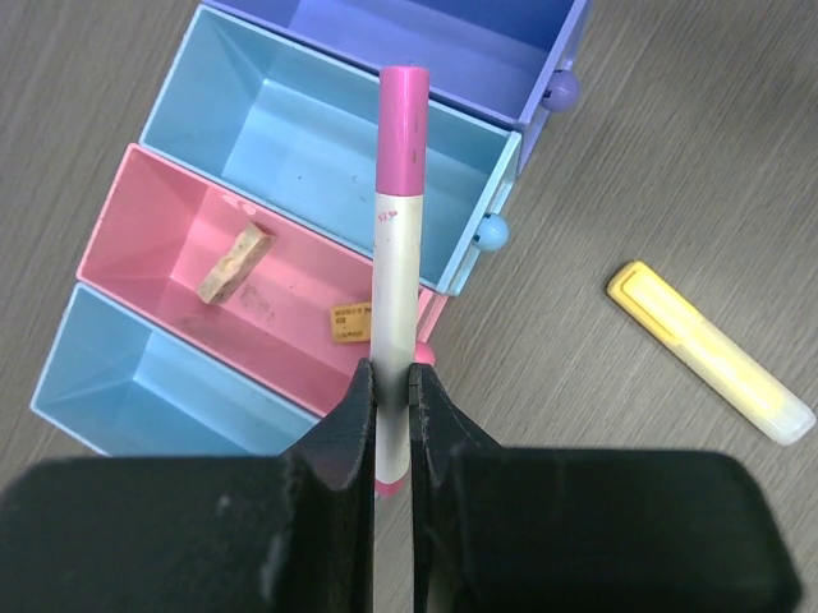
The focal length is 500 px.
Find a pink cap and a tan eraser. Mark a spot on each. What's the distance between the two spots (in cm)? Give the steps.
Pink cap: pixel (404, 83), depth ≈ 11.7 cm
Tan eraser: pixel (253, 242), depth ≈ 28.5 cm
Gap in the image plane ≈ 8.9 cm
Depth gap = 28.5 − 11.7 = 16.8 cm
Distance = √(gap in the image plane² + depth gap²) = √(8.9² + 16.8²) = 19.0 cm
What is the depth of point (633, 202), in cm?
27.0
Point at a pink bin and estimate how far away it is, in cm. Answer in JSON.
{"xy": [169, 222], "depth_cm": 29.3}
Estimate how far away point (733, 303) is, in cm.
26.1
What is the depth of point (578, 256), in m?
0.275
